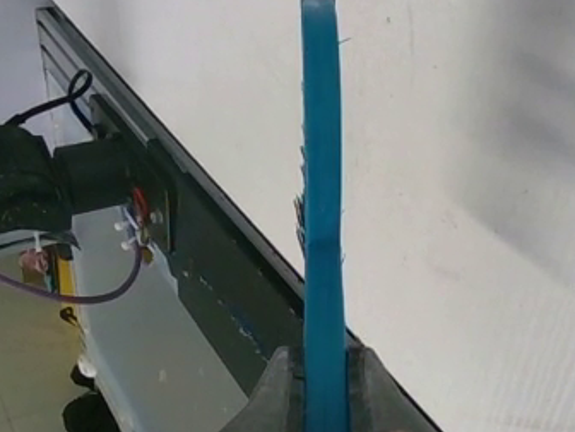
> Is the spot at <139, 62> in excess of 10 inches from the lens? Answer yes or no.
Yes.
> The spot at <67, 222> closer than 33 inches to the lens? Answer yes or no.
Yes.
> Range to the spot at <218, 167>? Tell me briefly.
Close to 20.6 inches.
